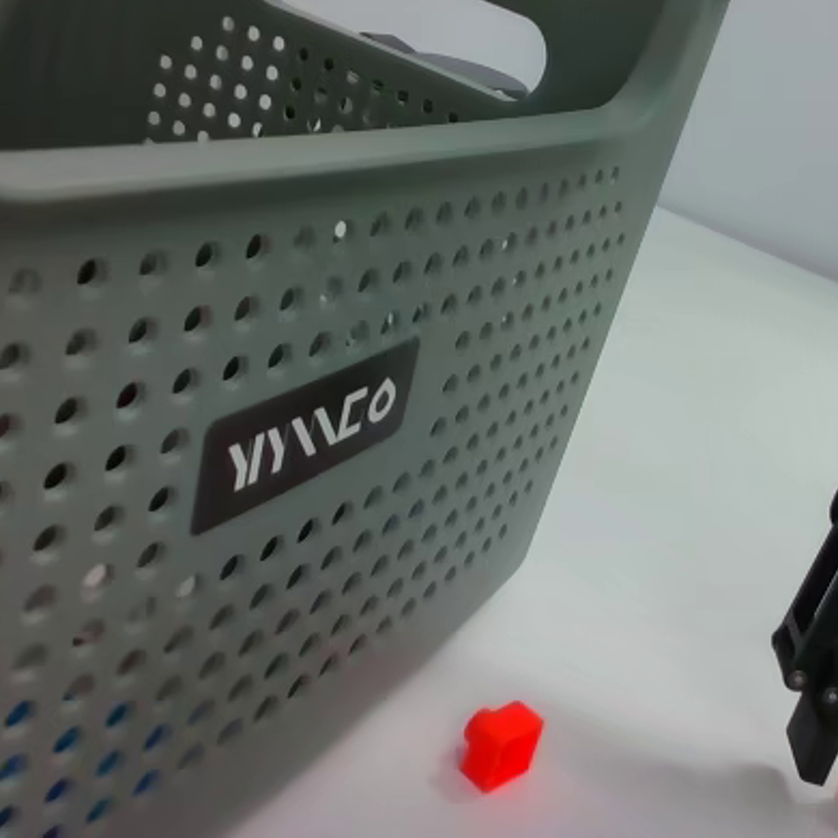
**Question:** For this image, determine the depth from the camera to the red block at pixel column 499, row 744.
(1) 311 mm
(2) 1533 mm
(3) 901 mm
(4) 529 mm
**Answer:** 1

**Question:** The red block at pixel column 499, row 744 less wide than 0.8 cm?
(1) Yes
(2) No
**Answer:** 2

